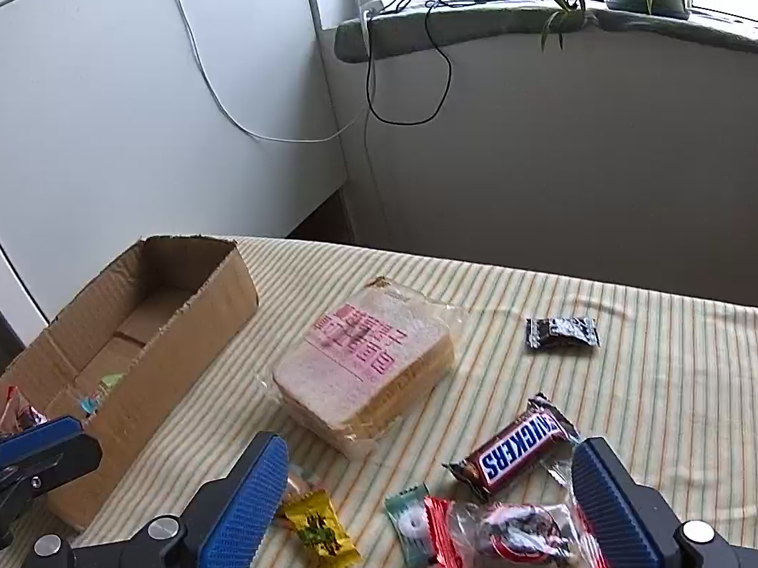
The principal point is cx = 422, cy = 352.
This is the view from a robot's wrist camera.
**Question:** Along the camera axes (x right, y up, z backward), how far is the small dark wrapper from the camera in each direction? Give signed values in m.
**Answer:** (0.095, -0.006, -0.298)

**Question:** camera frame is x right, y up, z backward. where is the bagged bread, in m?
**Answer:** (-0.036, -0.025, -0.252)

